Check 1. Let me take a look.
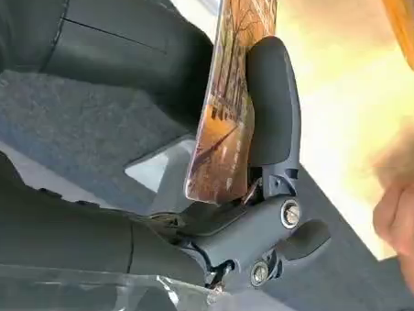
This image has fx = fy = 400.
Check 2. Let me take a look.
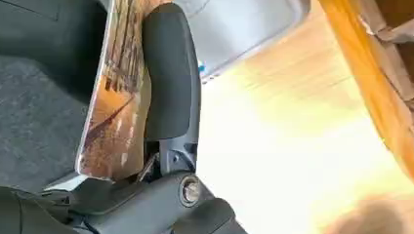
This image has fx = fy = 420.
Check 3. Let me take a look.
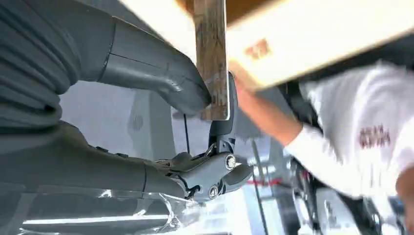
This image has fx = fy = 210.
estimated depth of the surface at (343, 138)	0.8 m
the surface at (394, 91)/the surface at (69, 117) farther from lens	The surface at (69, 117)
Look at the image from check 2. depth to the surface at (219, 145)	0.3 m
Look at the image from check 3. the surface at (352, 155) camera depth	0.7 m
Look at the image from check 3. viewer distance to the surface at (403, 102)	0.7 m
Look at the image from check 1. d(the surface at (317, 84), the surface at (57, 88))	1.0 m
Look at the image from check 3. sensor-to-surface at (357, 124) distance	0.7 m
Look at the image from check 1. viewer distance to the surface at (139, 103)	1.2 m
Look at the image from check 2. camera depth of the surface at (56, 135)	1.2 m
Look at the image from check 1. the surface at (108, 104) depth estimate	1.2 m
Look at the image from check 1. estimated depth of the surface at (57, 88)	1.2 m
